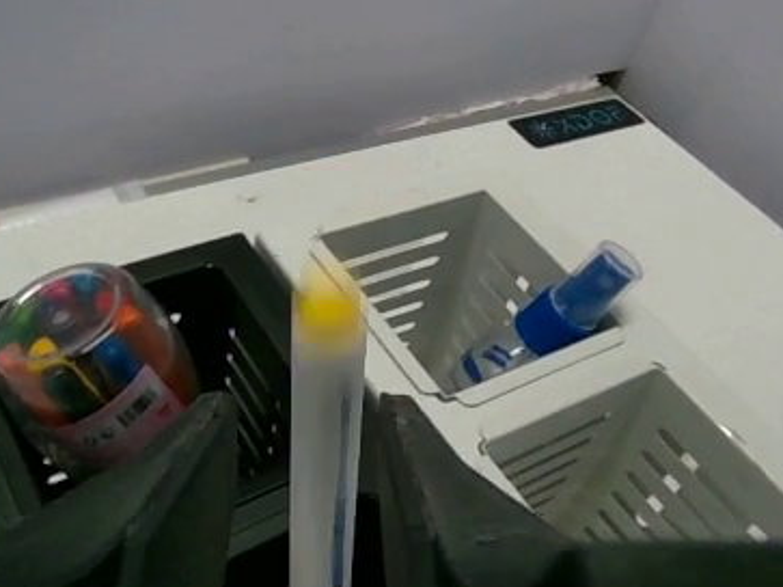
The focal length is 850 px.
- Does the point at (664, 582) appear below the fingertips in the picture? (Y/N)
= Y
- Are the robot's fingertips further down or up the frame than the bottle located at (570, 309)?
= down
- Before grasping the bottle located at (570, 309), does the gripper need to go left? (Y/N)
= N
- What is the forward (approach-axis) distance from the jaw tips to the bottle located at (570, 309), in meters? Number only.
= 0.093
